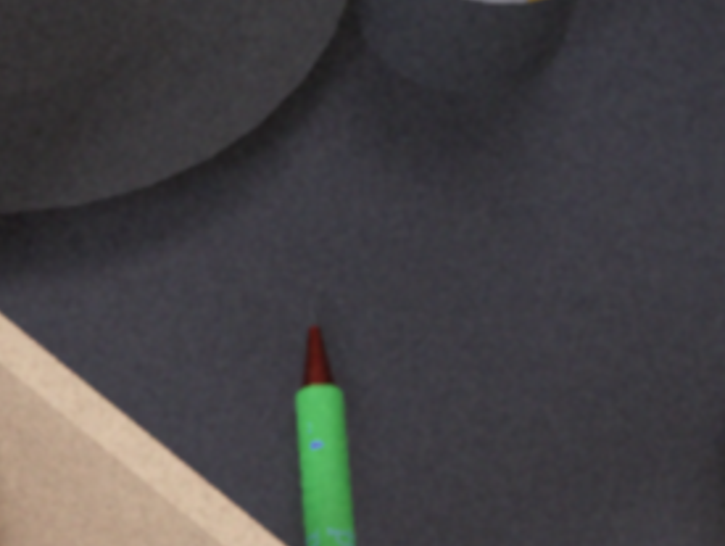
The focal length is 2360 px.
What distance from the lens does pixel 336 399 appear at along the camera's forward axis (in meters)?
0.562

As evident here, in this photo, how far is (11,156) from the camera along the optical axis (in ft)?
1.901

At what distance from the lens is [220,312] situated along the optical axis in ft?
1.907

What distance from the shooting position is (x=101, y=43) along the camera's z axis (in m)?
0.612

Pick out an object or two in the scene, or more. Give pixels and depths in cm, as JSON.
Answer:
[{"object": "marker", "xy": [325, 468], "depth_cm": 55.1}]

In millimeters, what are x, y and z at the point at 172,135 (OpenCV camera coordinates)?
(-47, -34, 588)

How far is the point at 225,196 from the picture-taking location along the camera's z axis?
599mm

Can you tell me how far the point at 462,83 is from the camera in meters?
0.624

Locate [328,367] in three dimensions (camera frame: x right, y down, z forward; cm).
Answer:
(-0.8, 2.3, 56.8)

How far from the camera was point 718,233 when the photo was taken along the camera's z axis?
61.8 centimetres

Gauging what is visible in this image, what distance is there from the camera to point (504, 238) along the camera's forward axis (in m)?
0.606
